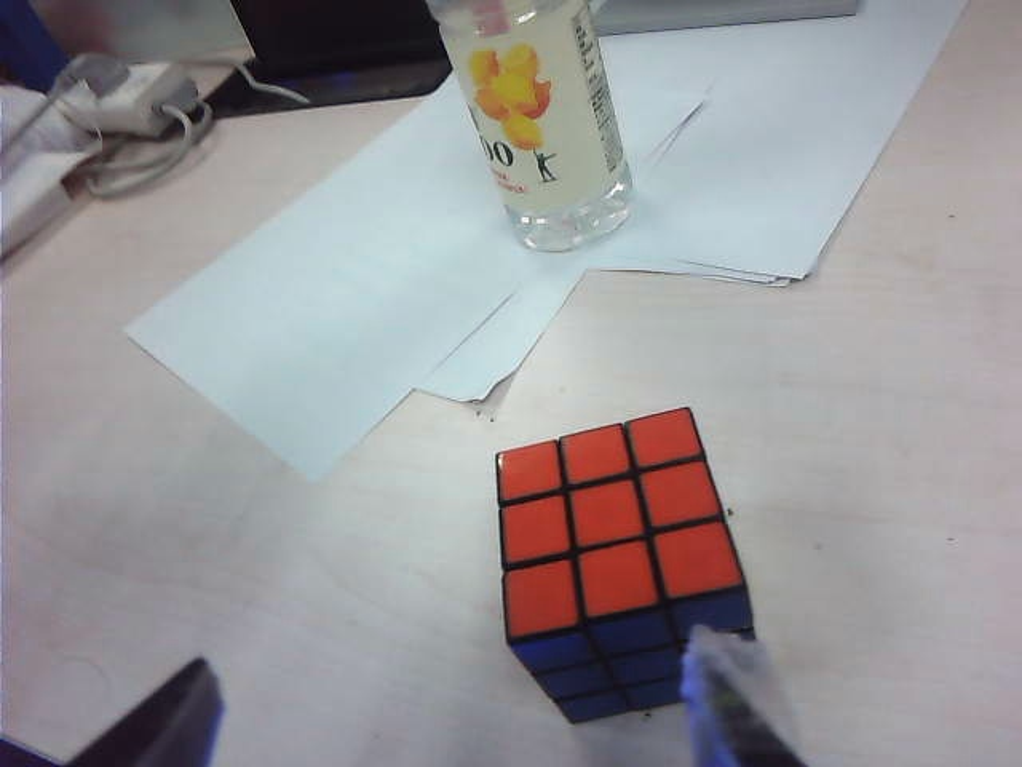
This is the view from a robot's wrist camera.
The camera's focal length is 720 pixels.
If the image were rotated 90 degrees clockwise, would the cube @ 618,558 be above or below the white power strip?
below
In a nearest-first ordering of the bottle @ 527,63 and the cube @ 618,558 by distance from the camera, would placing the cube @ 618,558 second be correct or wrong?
wrong
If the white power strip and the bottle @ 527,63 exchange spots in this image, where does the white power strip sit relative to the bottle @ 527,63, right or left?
right
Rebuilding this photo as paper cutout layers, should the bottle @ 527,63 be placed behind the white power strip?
no
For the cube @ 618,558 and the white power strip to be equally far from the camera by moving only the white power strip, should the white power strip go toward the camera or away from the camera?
toward the camera
